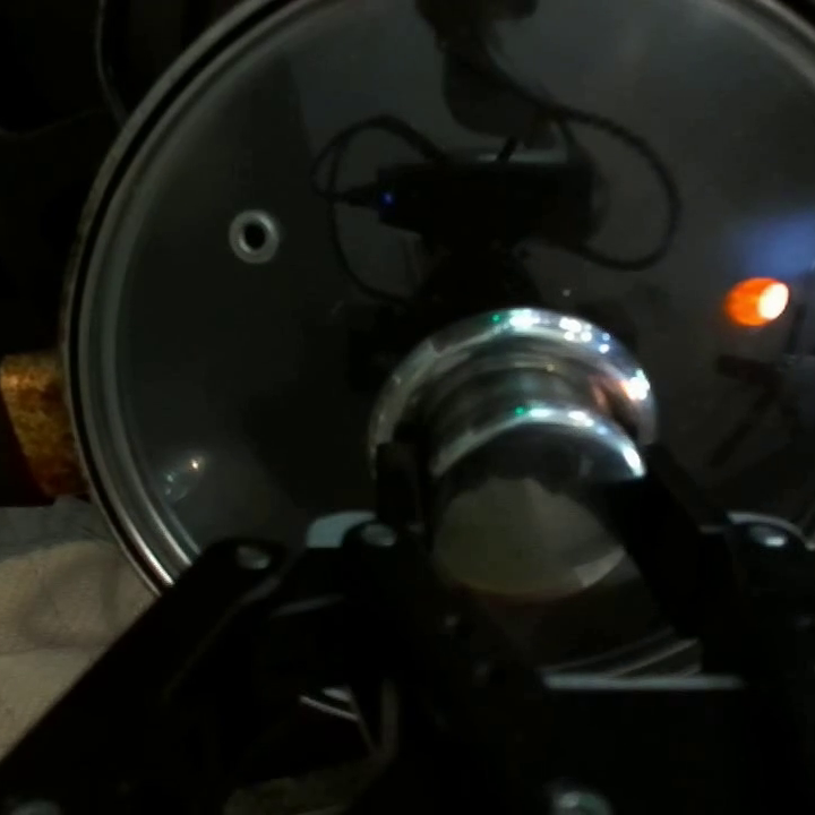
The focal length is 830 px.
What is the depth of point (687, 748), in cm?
8.7
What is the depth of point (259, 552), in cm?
11.9
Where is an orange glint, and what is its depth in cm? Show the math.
Pixel: (755, 303)
Edges: (725, 302), (788, 302)
Size in the image = 788 − 725 = 63 px
Real size ≈ 1.4 cm
Distance = focal length × real size / size in the image = 830 × 1.4 / 63 = 18.4 cm
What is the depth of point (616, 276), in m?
0.177
